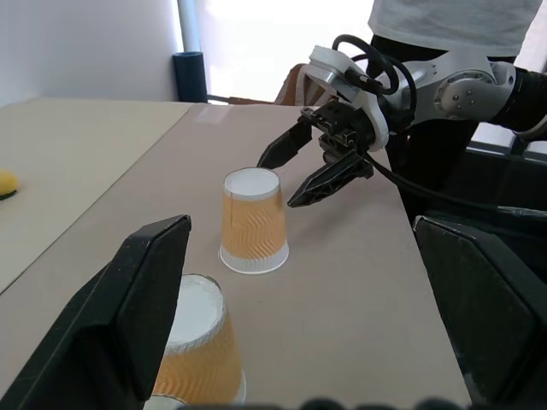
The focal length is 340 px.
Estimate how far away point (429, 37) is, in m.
0.777
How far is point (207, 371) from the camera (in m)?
0.175
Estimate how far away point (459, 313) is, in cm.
7.9
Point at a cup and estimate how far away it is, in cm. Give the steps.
Location: (253, 248)
Edge pixels: (254, 168), (254, 273)
Span in the image = 273 - 168 = 105 px
True span ≈ 9.9 cm
Distance = focal length · true span / span in the image = 340 · 9.9 / 105 = 32.1 cm
